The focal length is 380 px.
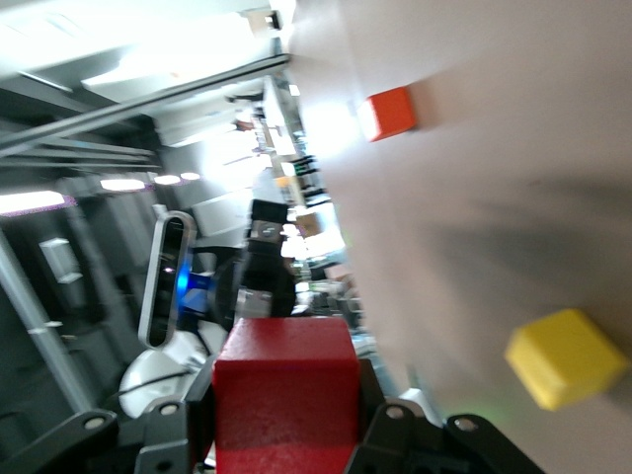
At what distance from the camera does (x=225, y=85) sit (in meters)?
1.317

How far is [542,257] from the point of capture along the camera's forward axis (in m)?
0.306

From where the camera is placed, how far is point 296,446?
131 millimetres

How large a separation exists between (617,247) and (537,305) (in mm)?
115

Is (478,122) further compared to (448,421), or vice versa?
(478,122)

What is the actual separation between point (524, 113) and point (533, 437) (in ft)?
1.168

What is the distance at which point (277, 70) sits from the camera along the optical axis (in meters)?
1.337

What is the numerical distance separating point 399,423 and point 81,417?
0.092 meters

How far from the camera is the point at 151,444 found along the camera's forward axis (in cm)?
9.9

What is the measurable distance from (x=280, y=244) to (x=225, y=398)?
14.7 cm

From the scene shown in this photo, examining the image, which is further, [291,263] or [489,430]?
[291,263]

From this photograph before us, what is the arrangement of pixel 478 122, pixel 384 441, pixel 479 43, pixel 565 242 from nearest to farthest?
pixel 384 441 → pixel 565 242 → pixel 479 43 → pixel 478 122

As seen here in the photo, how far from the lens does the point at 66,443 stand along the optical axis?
9.9 centimetres

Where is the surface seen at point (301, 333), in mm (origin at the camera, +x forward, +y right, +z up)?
(155, -7, -38)

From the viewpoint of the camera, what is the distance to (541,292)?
0.321m

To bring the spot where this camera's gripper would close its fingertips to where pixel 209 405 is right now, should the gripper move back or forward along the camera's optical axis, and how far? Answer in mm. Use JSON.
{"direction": "back", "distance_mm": 29}

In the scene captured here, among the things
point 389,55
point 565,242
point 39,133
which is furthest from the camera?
point 39,133

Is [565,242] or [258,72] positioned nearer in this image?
[565,242]

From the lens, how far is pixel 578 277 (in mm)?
273

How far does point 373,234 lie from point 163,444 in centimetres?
78.4

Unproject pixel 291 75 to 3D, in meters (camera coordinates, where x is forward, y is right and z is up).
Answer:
(1.337, -0.094, 0.573)

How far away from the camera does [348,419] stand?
0.129 m

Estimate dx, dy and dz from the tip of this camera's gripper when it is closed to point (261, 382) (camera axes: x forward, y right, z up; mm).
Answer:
(-35, -9, 11)

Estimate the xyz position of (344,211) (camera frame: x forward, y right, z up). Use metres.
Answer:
(1.146, 0.077, 0.080)

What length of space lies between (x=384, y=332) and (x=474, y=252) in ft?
2.436

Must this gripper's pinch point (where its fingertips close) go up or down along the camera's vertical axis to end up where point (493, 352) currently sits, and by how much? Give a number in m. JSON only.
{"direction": "down", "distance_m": 0.075}

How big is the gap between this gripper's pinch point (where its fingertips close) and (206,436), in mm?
44
